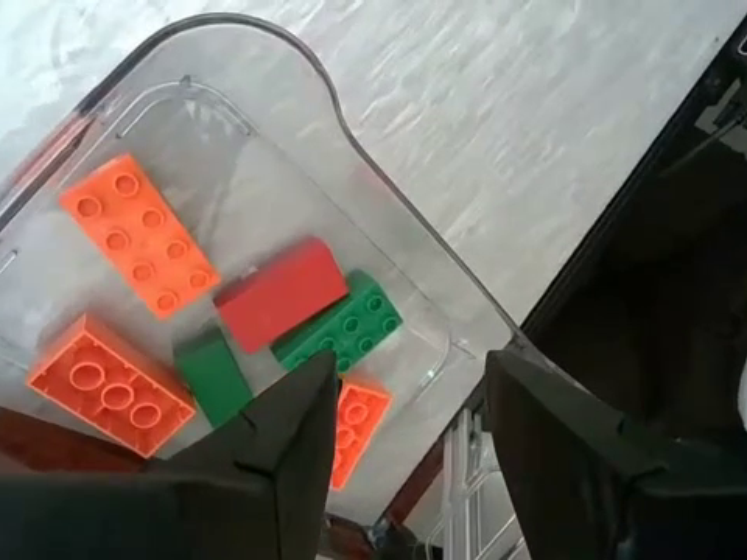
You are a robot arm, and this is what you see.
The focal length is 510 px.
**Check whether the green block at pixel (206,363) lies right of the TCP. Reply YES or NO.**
NO.

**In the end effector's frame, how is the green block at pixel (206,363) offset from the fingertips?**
Left 0.078 m; down 0.060 m; forward 0.114 m.

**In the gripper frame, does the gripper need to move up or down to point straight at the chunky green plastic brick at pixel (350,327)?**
Down.

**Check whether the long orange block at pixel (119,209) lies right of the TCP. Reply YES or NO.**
NO.

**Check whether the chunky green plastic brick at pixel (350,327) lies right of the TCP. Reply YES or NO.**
NO.

